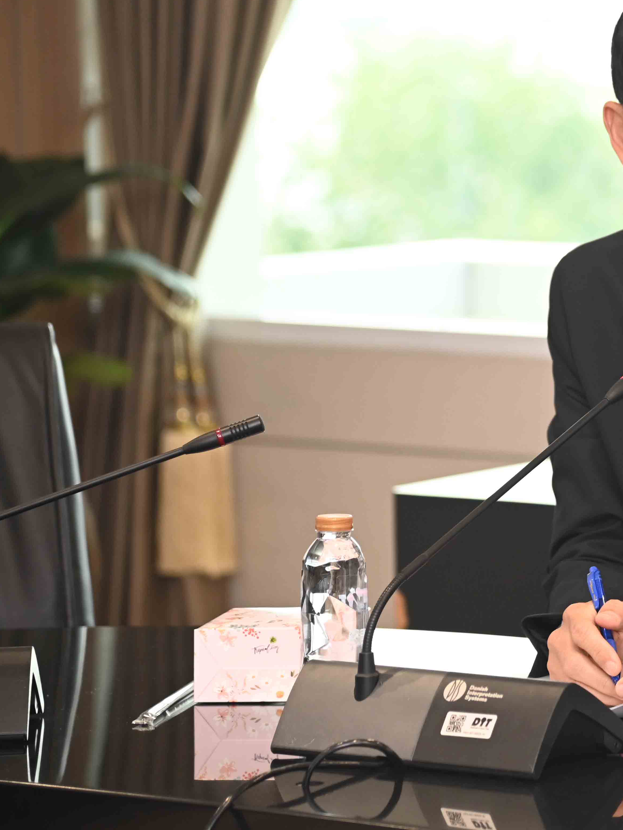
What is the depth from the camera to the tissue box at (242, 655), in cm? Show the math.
Edges: (194, 655), (303, 655)
Real size across the view ≈ 9.3 cm
Size in pixels = 303 - 194 = 109 px
Focal length ≈ 5390 px
Distance = focal length * real size / size in pixels = 5390 * 9.3 / 109 = 459.9 cm
